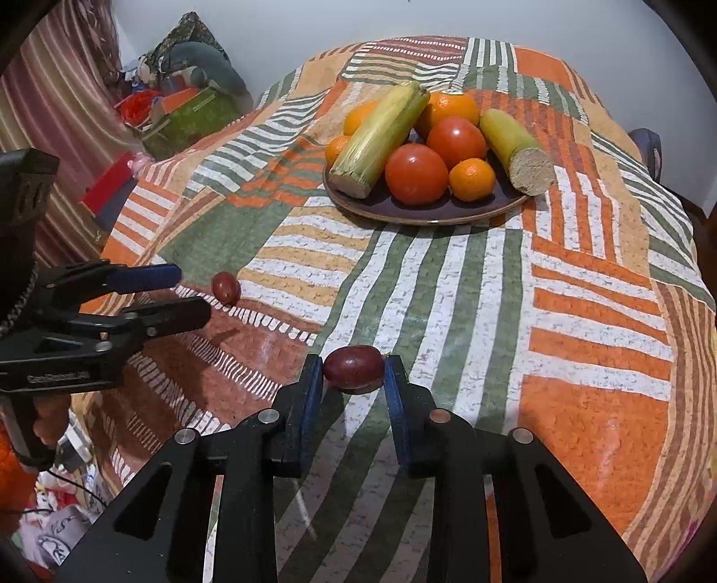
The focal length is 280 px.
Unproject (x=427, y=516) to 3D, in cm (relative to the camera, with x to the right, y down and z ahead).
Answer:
(3.1, 8.8, 8.2)

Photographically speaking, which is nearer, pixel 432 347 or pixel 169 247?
pixel 432 347

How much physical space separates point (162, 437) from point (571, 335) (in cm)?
23.9

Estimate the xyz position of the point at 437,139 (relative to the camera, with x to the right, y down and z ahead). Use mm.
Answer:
(66, -120, 178)

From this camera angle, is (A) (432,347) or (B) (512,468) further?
(A) (432,347)

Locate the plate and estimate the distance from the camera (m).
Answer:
(426, 215), 0.172 m

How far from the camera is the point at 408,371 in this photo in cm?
12.6

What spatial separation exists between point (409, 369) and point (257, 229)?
171 millimetres

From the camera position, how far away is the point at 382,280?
0.159m

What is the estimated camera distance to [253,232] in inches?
8.80

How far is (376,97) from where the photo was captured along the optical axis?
329mm

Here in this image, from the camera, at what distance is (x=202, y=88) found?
1.018 meters

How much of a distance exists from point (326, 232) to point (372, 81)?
1.112 ft

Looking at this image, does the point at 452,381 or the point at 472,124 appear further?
the point at 472,124

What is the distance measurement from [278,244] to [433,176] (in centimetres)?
12.3

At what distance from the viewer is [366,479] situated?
96 mm

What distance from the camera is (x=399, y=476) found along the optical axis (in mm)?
95

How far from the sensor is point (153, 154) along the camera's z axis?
44.94 inches
